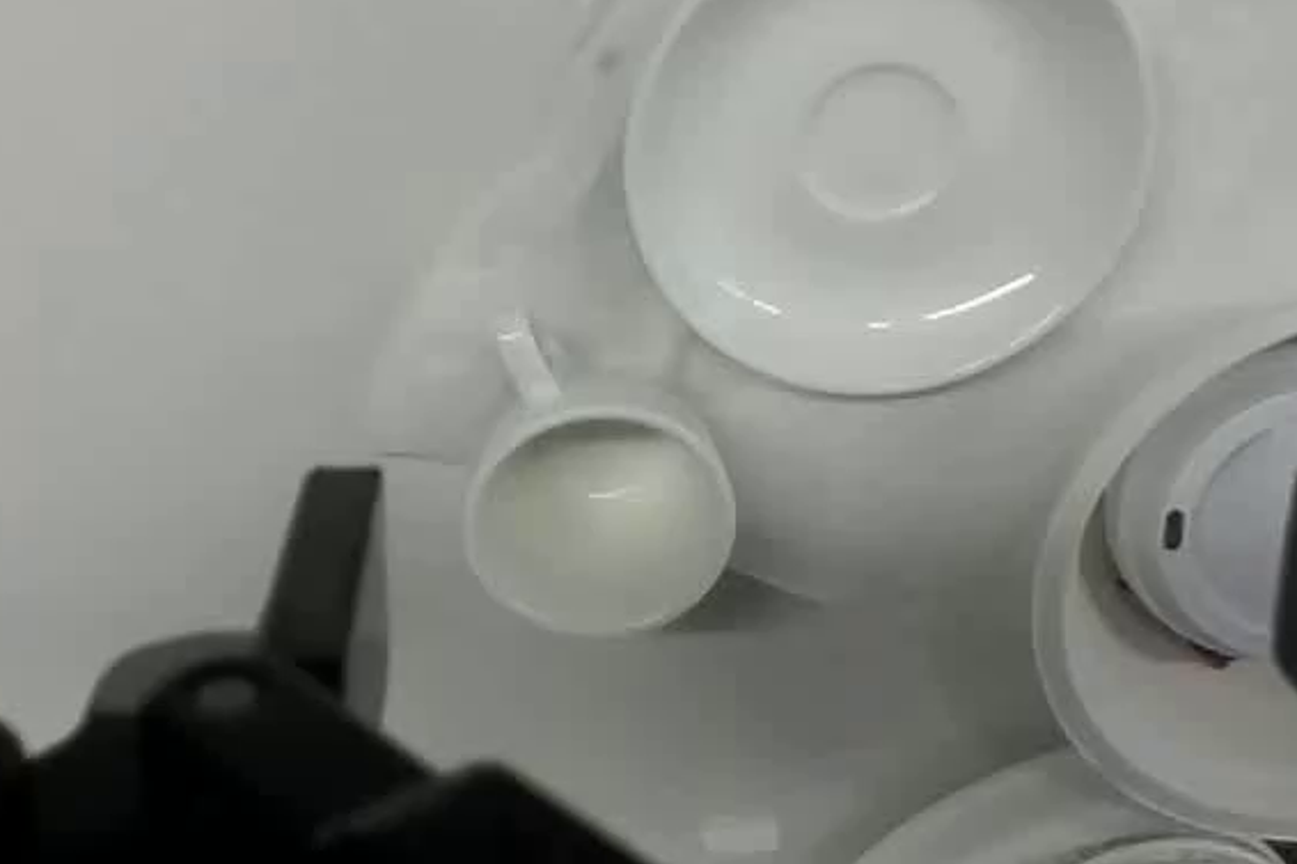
Which object is physically narrower, the white bowl at 887,120 or the white handled cup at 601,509?
the white handled cup

Can you tell me if the white bowl at 887,120 is right or left of the white handled cup in this shot?
right

Which direction in the image, down or up, should the white handled cup be moved toward the white bowl at 887,120?
up

